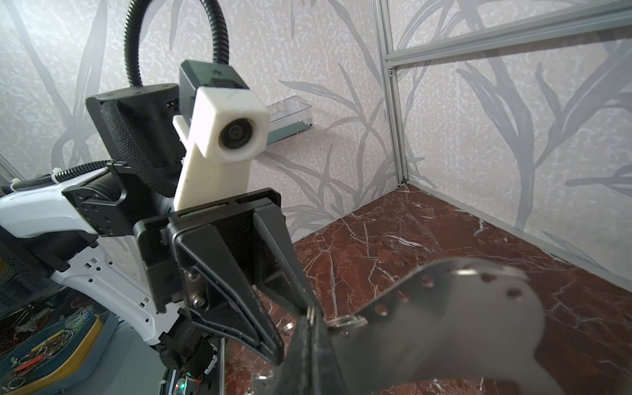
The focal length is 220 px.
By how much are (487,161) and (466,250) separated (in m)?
0.214

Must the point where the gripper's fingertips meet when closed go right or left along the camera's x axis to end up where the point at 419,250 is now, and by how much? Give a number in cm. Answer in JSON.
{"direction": "right", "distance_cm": 28.3}

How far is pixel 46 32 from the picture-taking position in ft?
1.533

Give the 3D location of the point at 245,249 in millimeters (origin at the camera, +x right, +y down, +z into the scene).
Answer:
(-47, 35, 168)

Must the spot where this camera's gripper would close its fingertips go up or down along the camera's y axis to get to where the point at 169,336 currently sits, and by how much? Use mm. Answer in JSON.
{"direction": "down", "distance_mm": 189}

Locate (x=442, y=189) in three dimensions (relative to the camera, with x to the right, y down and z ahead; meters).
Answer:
(0.437, -0.029, 0.719)

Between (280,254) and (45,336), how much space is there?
0.963 meters

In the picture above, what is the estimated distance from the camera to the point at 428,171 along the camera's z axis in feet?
2.458

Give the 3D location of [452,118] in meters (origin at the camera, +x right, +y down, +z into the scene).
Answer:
(0.383, -0.199, 0.588)

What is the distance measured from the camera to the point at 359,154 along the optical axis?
2.634 ft

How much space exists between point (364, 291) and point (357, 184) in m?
0.417

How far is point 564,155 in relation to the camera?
0.407 metres

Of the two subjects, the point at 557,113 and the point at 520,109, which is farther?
the point at 520,109

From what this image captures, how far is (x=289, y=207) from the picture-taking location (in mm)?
795

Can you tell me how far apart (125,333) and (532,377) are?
3.145 ft

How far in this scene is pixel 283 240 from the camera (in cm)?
14.5

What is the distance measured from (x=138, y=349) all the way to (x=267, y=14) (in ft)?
2.976

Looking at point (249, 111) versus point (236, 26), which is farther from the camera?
point (236, 26)

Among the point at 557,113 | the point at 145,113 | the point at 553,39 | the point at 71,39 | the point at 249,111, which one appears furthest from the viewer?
the point at 71,39

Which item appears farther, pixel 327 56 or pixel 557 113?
pixel 327 56

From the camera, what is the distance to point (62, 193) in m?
0.217

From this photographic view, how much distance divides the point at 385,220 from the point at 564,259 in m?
0.371

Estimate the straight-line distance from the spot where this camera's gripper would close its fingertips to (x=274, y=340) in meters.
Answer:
0.022

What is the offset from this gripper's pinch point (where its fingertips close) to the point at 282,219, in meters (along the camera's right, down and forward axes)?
(-0.017, -0.037, 0.065)

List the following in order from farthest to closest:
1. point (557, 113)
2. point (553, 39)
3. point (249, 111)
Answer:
1. point (557, 113)
2. point (553, 39)
3. point (249, 111)

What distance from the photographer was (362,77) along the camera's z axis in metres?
0.706

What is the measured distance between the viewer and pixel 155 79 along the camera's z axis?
551 mm
